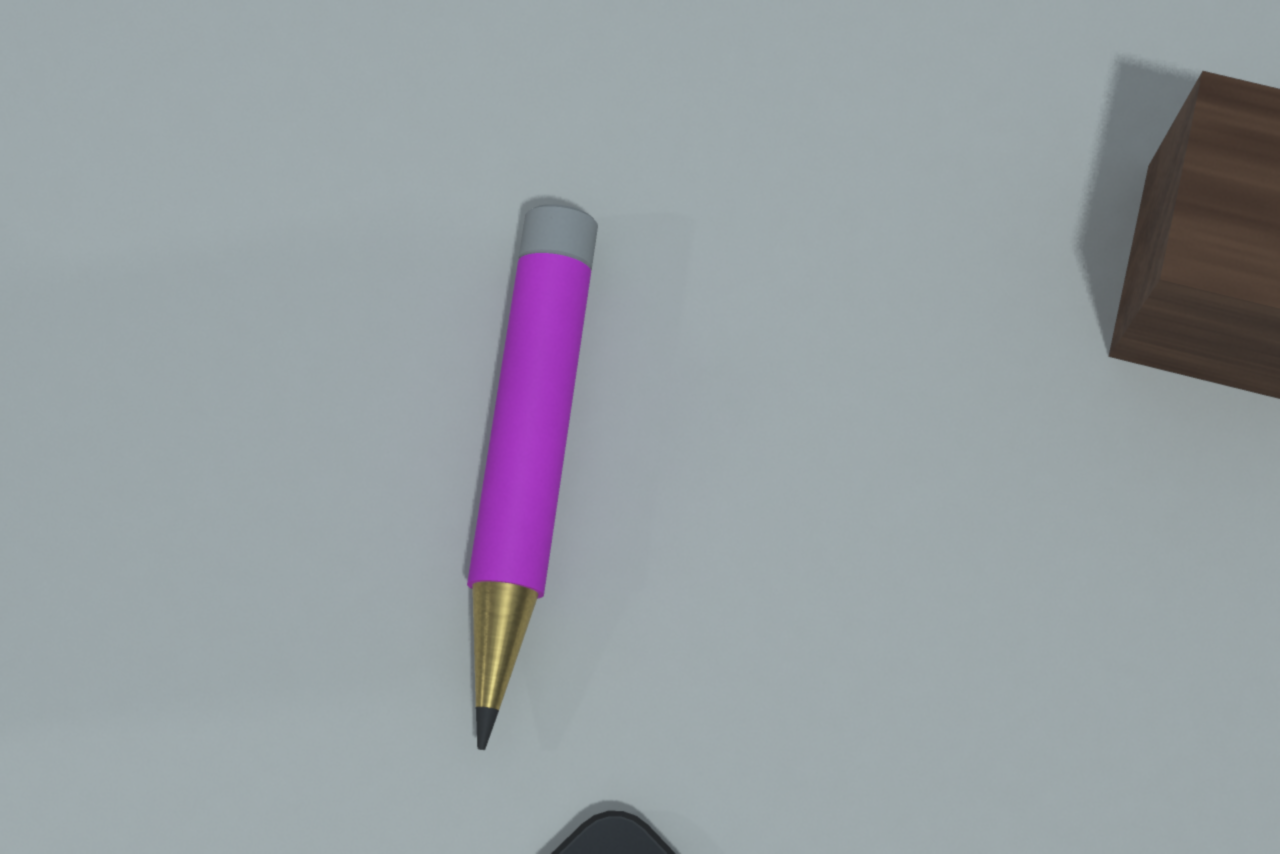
the marker near x=527, y=444 camera distance - 19.7 in
distance camera to pixel x=479, y=723 - 19.2 in
line length pixel x=479, y=723 to pixel x=656, y=214 - 5.5 in
viewer distance to pixel x=796, y=741 - 19.6 in
